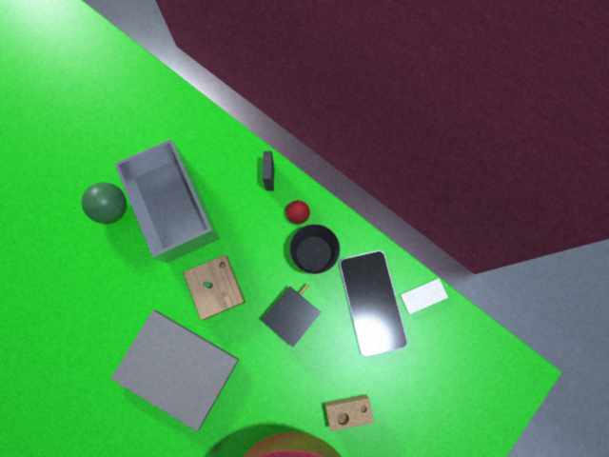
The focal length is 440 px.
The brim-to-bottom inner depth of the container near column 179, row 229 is 66 mm.
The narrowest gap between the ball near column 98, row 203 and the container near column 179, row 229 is 14 mm.
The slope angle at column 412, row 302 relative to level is 0 degrees.
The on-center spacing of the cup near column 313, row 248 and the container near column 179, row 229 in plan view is 247 mm.
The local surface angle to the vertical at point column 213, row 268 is 90 degrees.
